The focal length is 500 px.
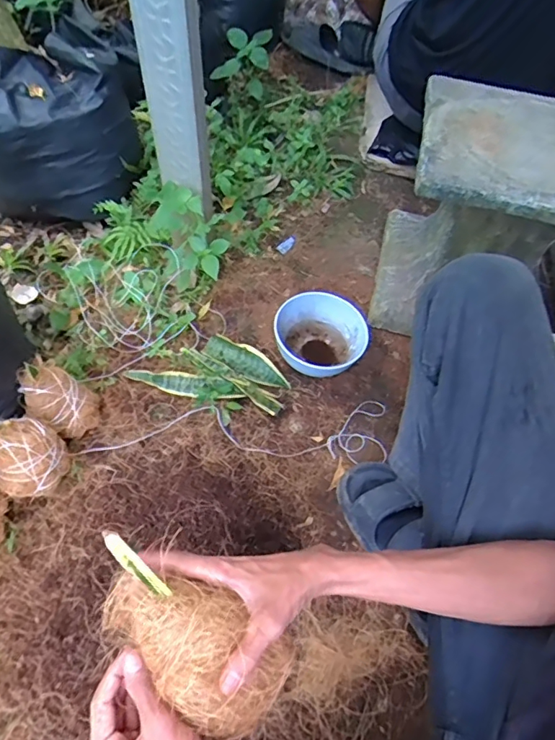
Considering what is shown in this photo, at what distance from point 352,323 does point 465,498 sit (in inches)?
17.26

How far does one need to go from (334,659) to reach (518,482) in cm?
30.6

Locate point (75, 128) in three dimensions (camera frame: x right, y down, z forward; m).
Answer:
(-0.336, -0.402, 0.836)

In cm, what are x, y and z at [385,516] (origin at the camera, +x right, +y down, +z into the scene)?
(14.2, 19.3, 66.0)

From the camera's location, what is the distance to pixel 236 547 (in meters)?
0.65

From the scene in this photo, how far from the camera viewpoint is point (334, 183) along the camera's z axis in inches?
44.38

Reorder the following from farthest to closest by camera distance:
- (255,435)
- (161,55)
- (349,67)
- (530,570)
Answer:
(349,67), (255,435), (161,55), (530,570)

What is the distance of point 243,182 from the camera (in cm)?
104.2

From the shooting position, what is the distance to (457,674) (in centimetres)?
44.6

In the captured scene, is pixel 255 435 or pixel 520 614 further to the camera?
pixel 255 435

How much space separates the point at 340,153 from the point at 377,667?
1050 mm

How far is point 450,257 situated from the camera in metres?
0.83

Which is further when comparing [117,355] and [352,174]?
[352,174]

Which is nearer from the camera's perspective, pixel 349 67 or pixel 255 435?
pixel 255 435

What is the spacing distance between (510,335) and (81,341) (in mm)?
659

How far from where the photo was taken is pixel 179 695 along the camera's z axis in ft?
1.15

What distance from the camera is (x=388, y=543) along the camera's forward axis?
64.9 cm

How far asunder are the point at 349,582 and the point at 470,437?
0.522ft

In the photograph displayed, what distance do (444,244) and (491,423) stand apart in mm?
482

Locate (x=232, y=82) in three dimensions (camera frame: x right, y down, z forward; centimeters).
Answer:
(-12.3, -78.6, 137.5)

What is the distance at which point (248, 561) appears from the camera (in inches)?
16.18

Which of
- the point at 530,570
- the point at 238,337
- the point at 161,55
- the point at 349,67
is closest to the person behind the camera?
the point at 530,570

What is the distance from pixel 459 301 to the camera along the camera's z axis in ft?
1.40
